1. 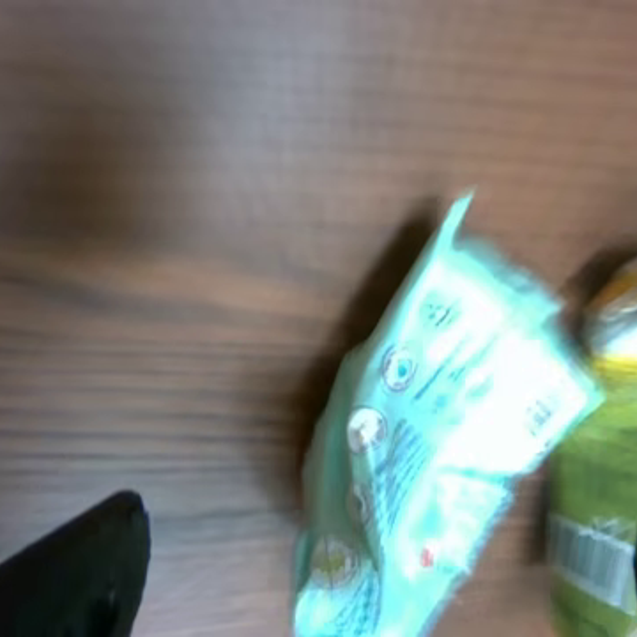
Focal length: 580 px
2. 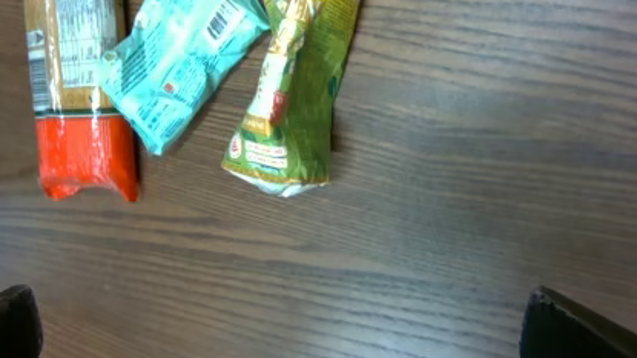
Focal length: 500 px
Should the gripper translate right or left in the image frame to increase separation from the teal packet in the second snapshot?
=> Right
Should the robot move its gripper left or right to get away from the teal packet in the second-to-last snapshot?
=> Left
